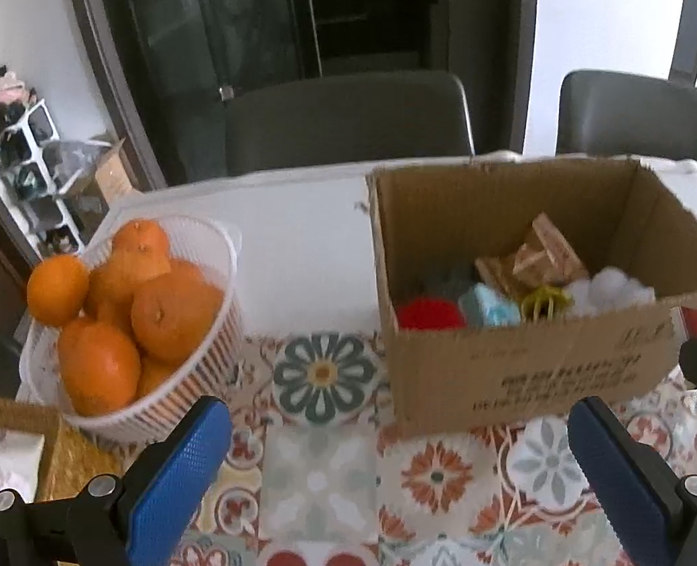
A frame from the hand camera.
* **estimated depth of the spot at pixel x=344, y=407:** 33.6 centimeters
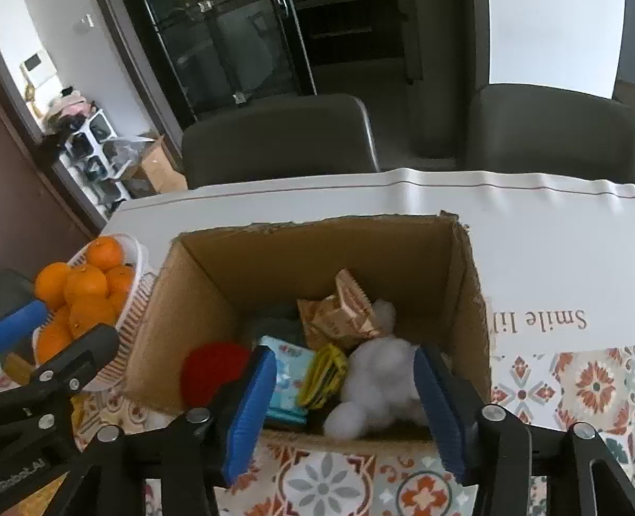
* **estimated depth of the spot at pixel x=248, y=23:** 107.0 centimeters
